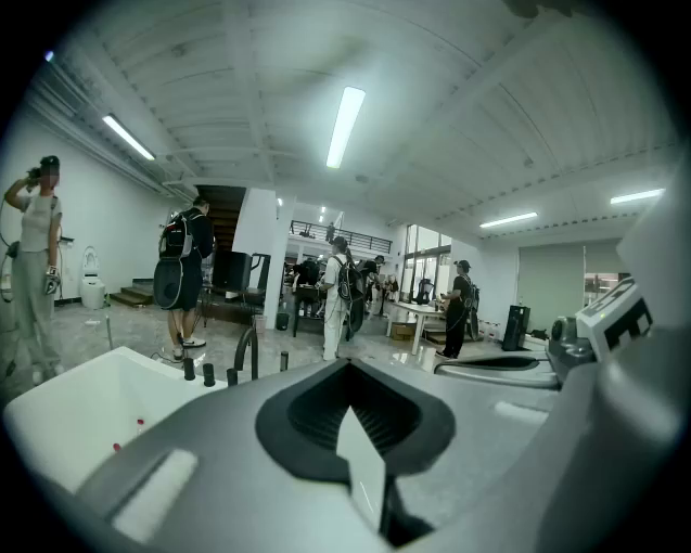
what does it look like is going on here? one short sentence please several people wearing backpacks are standing around a room, seemingly working with or trying out some gear.
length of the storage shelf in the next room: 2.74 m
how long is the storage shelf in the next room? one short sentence the storage shelf in the next room is 2.74 m long.
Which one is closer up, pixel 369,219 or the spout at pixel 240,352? the spout at pixel 240,352
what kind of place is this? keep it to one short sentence it's a big indoor room with white walls, a shiny grey floor and long ceiling lights.
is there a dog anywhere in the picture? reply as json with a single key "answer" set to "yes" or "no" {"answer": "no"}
